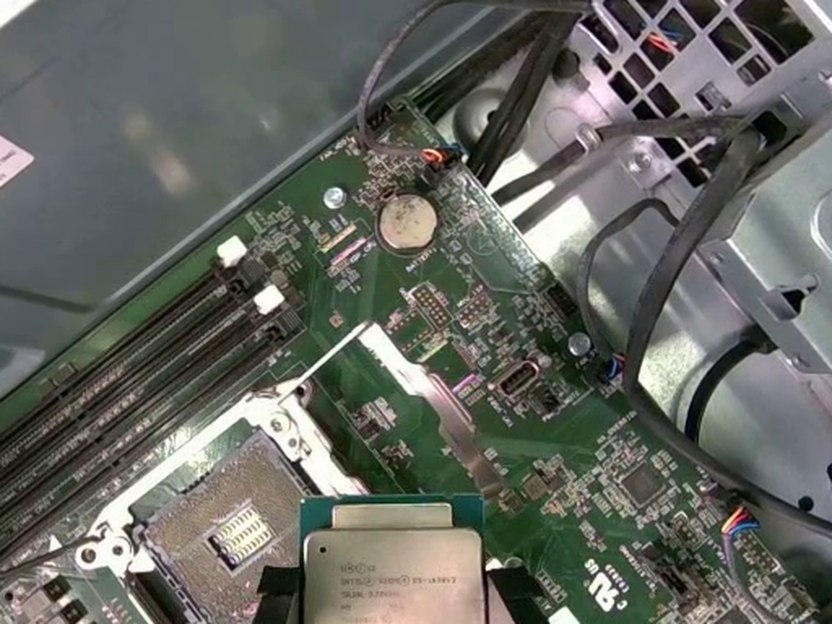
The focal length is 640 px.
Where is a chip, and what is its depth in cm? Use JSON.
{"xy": [392, 616], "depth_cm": 14.8}
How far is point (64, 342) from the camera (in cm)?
22.6
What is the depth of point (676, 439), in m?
0.216
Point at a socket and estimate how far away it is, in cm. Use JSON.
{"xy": [234, 527], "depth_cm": 22.3}
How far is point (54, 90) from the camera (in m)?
0.113
